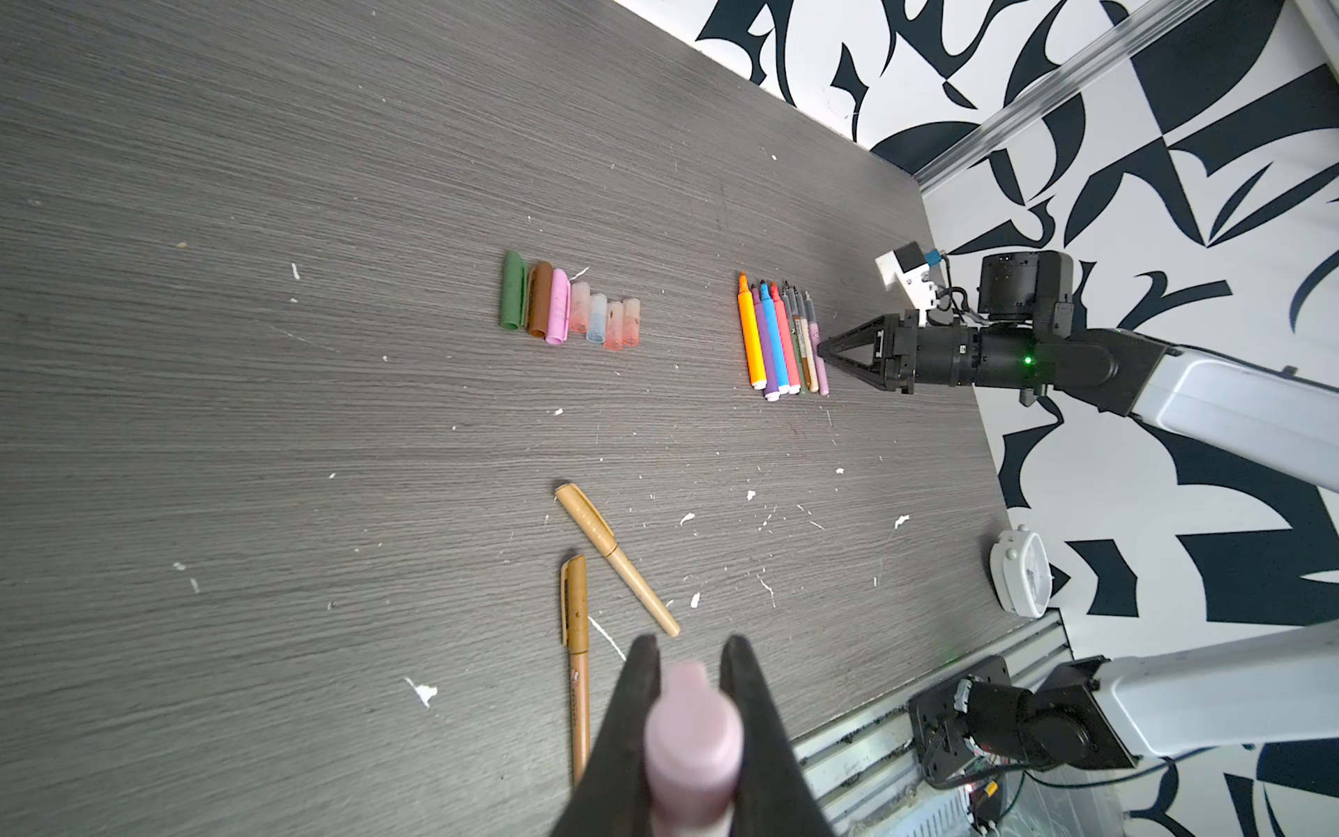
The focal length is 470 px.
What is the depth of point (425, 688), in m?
0.27
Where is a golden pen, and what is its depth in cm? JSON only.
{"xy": [574, 501], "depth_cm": 33.4}
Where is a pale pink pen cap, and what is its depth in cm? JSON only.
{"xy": [694, 727], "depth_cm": 6.5}
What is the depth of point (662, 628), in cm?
35.3
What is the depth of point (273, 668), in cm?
23.7
